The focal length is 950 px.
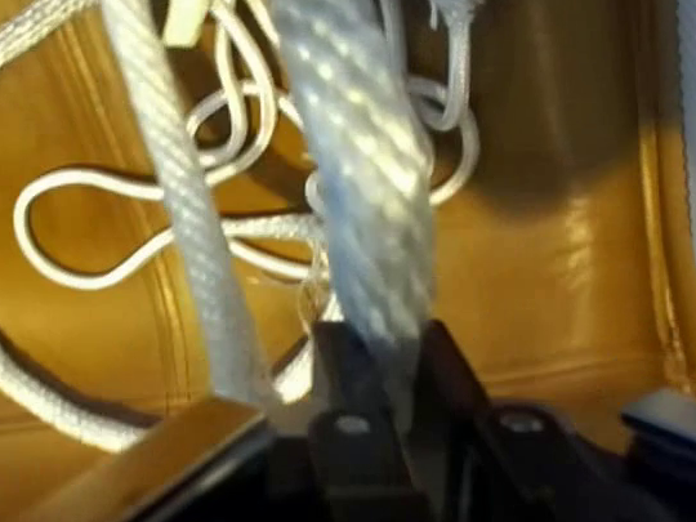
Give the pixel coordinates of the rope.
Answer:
(348, 110)

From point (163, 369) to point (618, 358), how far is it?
197mm

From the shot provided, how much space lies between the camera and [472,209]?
381 millimetres

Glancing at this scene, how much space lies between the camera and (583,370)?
15.29 inches

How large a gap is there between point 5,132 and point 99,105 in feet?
0.154

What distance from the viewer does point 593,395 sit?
1.247ft

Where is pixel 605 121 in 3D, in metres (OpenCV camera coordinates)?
(0.092, -0.050, 0.360)

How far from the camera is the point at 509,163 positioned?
371mm

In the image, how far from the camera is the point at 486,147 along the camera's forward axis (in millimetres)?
370

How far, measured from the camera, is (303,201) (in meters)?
0.392

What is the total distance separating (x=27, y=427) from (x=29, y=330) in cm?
4.9

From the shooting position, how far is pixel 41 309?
0.434m

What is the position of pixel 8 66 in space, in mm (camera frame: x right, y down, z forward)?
(-142, -82, 383)

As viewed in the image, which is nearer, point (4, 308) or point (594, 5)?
point (594, 5)

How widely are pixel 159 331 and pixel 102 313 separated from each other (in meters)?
0.028

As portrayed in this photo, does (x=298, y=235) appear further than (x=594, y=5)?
Yes

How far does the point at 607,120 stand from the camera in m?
0.360
